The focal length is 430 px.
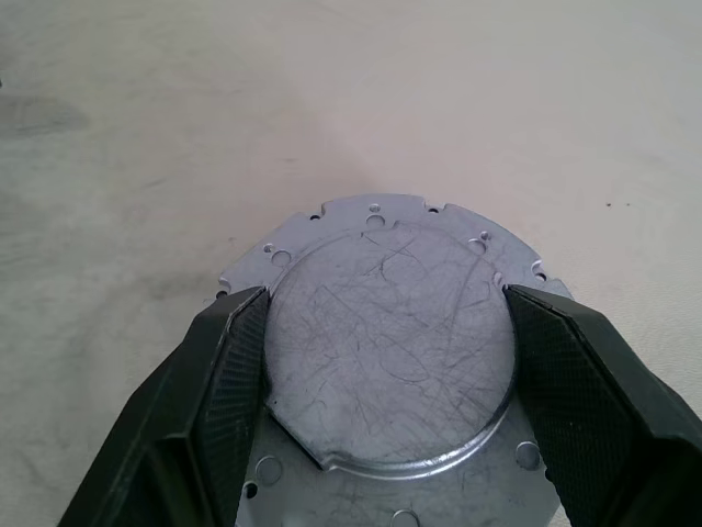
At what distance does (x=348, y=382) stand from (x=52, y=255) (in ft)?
0.431

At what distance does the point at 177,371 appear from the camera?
65 mm

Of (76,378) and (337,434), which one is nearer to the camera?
(337,434)

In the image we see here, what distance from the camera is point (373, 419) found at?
0.082 m

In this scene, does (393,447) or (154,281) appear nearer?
(393,447)

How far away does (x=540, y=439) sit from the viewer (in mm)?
80

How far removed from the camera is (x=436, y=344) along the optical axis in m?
0.092

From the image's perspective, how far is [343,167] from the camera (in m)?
0.183

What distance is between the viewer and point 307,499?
0.254 ft

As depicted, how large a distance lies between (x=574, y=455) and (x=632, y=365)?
0.69 inches

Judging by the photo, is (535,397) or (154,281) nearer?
(535,397)

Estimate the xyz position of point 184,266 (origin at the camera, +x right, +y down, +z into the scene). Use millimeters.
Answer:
(-58, 1, 155)

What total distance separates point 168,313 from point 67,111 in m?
0.129

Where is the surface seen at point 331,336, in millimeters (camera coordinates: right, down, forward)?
(-3, 16, 93)

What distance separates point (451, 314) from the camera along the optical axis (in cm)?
9.6

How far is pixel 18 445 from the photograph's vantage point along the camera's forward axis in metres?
0.121

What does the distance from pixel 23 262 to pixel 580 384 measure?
0.580ft

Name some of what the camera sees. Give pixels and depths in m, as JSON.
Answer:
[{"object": "round grey lid", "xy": [388, 362], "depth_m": 0.089}]
